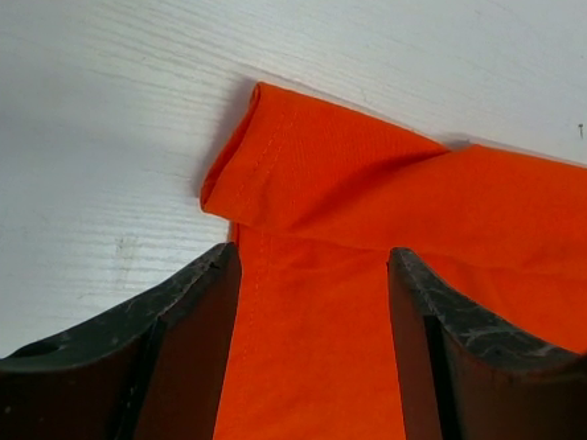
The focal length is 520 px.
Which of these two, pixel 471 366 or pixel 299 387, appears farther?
pixel 299 387

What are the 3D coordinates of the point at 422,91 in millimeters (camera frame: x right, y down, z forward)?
(66, -65, 258)

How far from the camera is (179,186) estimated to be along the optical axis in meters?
0.226

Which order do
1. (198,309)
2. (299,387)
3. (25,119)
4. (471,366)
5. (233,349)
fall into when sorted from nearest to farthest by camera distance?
1. (471,366)
2. (198,309)
3. (25,119)
4. (233,349)
5. (299,387)

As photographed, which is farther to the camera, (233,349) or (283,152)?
(233,349)

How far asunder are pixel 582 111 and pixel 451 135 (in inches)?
3.95

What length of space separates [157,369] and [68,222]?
0.479 ft

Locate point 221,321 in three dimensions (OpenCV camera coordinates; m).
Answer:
(-0.018, 0.025, 0.132)

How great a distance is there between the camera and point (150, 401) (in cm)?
8.4

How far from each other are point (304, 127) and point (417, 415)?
0.159 metres

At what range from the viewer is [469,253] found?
292mm

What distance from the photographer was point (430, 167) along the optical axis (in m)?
0.259

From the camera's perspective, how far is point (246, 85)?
22.3 cm

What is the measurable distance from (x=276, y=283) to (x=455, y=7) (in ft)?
0.536

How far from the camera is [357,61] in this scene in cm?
23.9

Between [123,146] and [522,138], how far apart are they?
8.56 inches

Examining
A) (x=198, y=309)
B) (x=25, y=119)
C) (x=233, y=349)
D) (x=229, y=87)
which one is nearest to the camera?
(x=198, y=309)

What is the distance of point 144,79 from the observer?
20.8 cm

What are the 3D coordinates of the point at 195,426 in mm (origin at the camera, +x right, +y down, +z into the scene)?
(-20, 42, 110)

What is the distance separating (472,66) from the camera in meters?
0.264

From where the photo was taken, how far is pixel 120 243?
0.735ft

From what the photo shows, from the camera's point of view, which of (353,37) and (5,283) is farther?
(353,37)

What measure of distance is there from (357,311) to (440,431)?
0.204 metres
